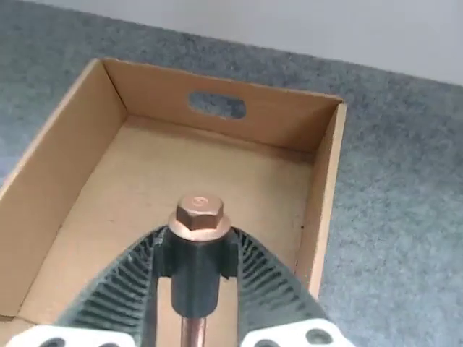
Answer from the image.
the copper bolt near (x=198, y=220) real width (cm) = 2.0
nearer the camera, the copper bolt near (x=198, y=220) or the box near (x=129, y=144) = copper bolt
